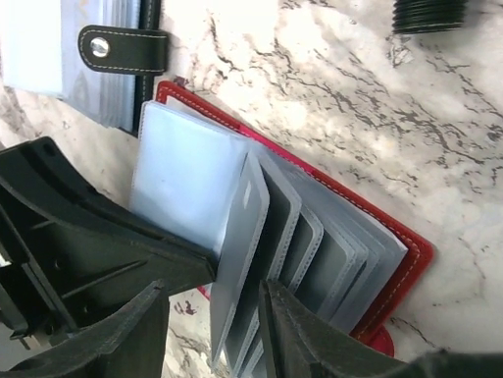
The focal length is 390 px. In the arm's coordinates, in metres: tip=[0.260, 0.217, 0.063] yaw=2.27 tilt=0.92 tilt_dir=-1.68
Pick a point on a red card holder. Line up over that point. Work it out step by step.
Red card holder: at (419, 255)
Going straight down, the gripper lands at: (232, 282)
Offset right in the image ≈ 0.058 m
Offset up in the image ≈ 0.014 m
Image right, in the arm's axes = (cos(yaw), sin(yaw)) = (cos(2.27), sin(2.27)) = (-0.644, 0.765)
Image up, in the arm's axes = (-sin(yaw), cos(yaw)) = (-0.765, -0.644)
Move = offset right × image right + offset up × image up = 0.058 × (-0.644, 0.765) + 0.014 × (-0.765, -0.644) = (-0.048, 0.035) m
Goal = tip + move = (0.260, 0.217) + (-0.048, 0.035) = (0.212, 0.252) m
Length of the move = √((-0.048)² + 0.035²) = 0.059 m
Already lined up (within 0.02 m)? 0.059 ≥ 0.02, so no
